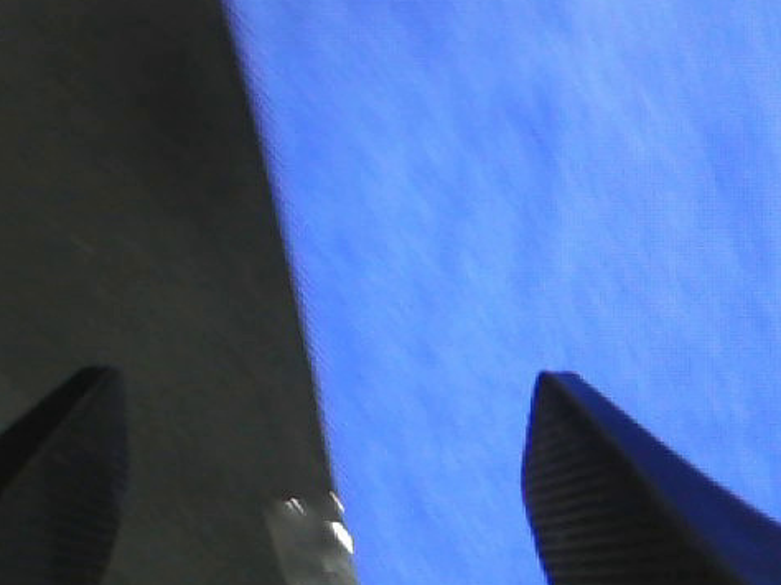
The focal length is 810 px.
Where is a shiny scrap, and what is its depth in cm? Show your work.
Position in the image: (310, 567)
Endpoints: (287, 583), (354, 566)
Size in pixels = sqrt((354 - 287)^2 + (583 - 566)^2) = 69 px
Real size ≈ 2.7 cm
Depth = focal length * real size / size in pixels = 810 * 2.7 / 69 = 31.7 cm
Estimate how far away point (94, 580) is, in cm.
10.7
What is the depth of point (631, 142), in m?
0.294
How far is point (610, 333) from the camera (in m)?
0.313
